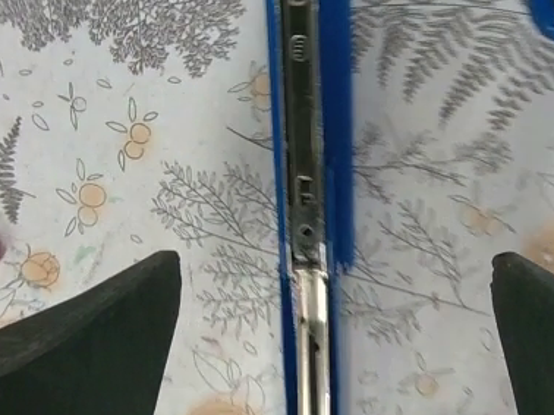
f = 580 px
**By what amount is the point at 82,247 deeper than the point at 46,339?
(A) 7.2 inches (B) 11.1 inches**
A

**Any idea how far the point at 472,360 is from the point at 46,339?
(A) 1.7 inches (B) 7.8 inches (C) 3.7 inches**
B

**What's the distance to the point at 44,68 from the camera position?
(A) 32.5 inches (B) 10.6 inches (C) 15.4 inches (D) 22.4 inches**
B

**Say the depth of the point at 472,360.
(A) 9.6 inches (B) 4.4 inches (C) 6.5 inches**
A

